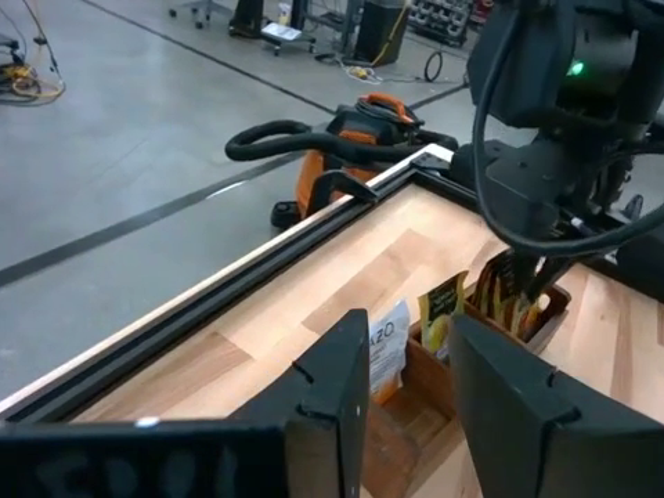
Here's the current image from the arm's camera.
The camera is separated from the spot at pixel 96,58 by 3231 mm.
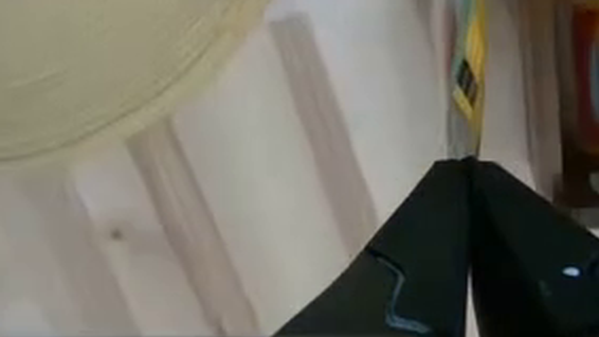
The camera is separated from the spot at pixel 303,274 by 330 mm.
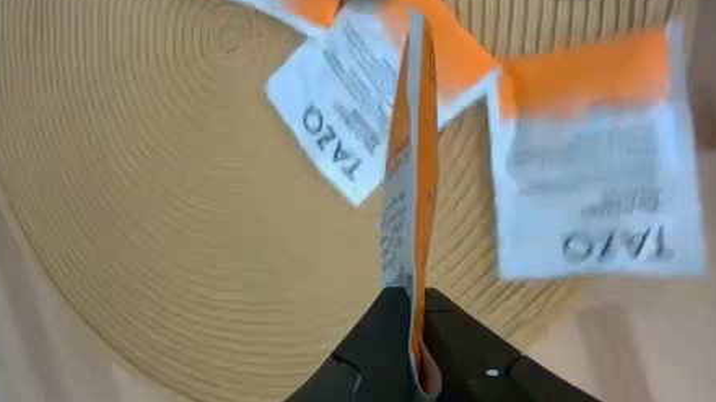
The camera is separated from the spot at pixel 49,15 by 286 mm.
